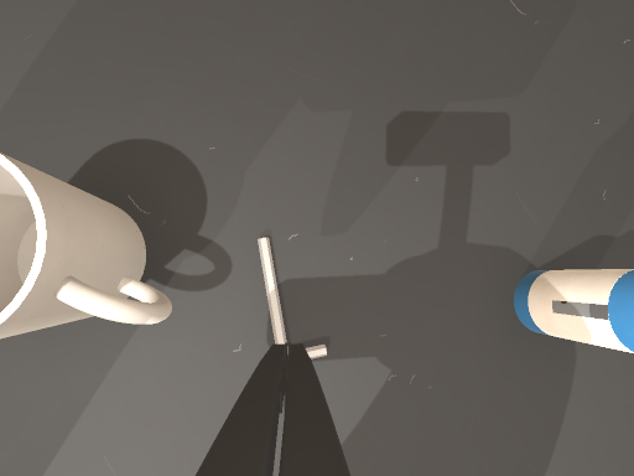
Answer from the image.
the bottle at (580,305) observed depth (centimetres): 21.1
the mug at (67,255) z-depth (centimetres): 14.1
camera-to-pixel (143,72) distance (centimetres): 24.5
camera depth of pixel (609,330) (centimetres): 19.4
